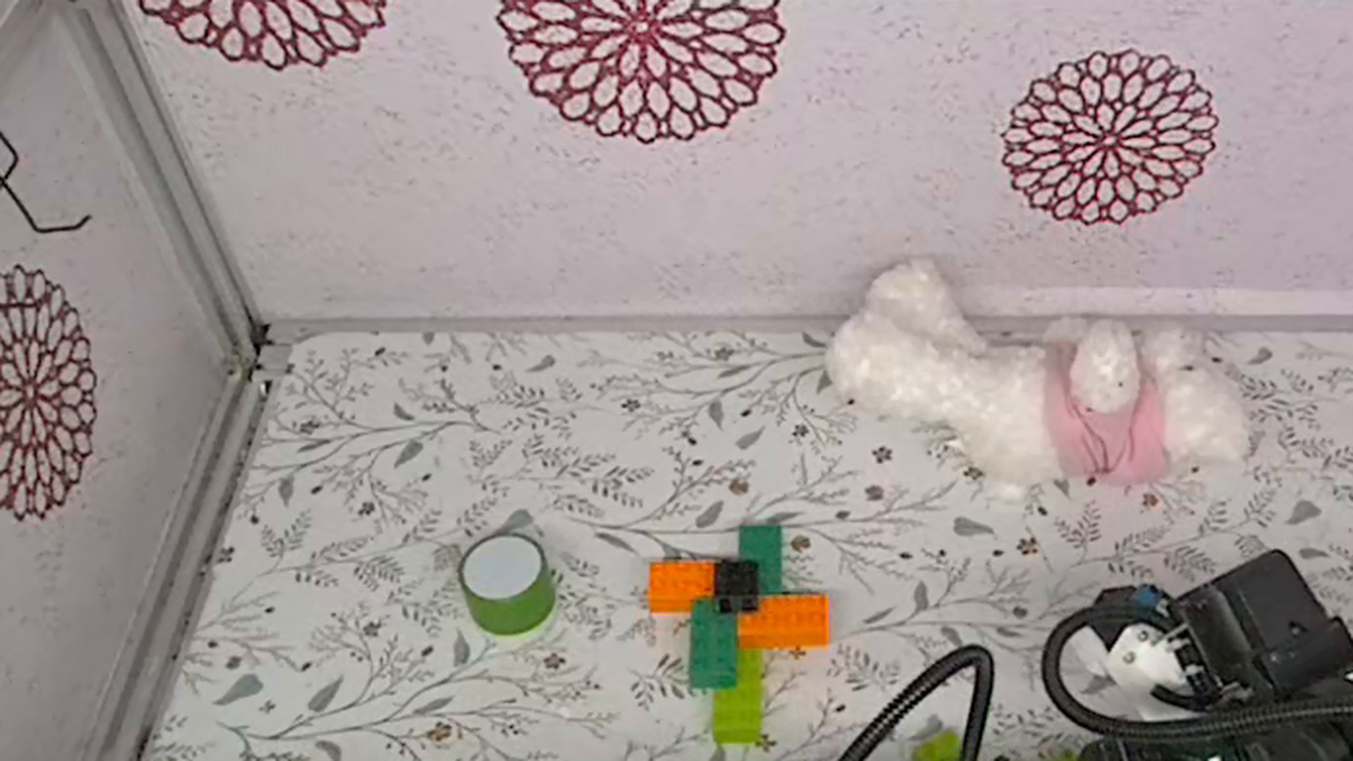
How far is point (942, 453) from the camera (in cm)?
114.2
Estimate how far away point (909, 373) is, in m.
1.063
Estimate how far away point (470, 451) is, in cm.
115.6
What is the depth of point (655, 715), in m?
1.006
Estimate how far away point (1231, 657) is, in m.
0.734
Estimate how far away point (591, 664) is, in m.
1.030
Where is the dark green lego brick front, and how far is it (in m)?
(711, 626), 1.009 m
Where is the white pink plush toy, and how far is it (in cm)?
(1103, 400), 101.7 cm
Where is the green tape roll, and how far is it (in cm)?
(509, 587), 100.4 cm
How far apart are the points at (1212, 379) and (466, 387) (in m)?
0.604
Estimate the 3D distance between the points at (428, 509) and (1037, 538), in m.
0.469
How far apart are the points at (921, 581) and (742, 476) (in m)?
0.171
